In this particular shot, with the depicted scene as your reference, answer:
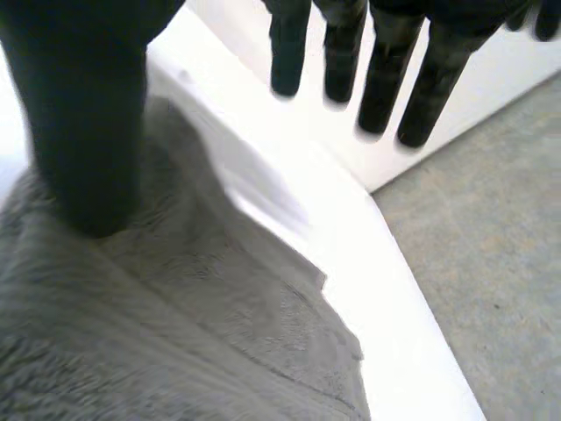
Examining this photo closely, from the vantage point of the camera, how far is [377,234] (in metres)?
0.664

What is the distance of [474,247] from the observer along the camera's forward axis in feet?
2.102

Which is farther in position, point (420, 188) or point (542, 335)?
point (420, 188)

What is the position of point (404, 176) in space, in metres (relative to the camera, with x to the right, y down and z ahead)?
(0.303, -0.074, 0.823)

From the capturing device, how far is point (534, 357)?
0.509 meters

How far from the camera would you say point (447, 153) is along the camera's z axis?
77.6 cm

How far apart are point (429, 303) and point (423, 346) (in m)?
0.167

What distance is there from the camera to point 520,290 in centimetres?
56.0

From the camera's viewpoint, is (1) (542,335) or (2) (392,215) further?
(2) (392,215)

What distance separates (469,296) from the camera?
1.990 ft

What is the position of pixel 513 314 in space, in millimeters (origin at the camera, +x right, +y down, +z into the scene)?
(380, 172, 551)

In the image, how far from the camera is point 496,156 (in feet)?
2.290

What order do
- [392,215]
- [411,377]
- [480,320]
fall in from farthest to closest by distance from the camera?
[392,215], [480,320], [411,377]

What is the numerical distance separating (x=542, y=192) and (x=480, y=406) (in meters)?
0.378

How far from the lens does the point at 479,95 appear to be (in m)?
0.705

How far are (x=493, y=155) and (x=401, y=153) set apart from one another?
0.181 meters

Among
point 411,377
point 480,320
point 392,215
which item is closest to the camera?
point 411,377

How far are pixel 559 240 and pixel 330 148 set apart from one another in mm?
429

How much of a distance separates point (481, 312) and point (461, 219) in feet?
0.610

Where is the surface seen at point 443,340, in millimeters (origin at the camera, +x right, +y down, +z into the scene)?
(285, 227, 585)

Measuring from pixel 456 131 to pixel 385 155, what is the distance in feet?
0.529

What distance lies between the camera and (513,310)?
0.553 metres

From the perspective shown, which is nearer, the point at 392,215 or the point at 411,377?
the point at 411,377
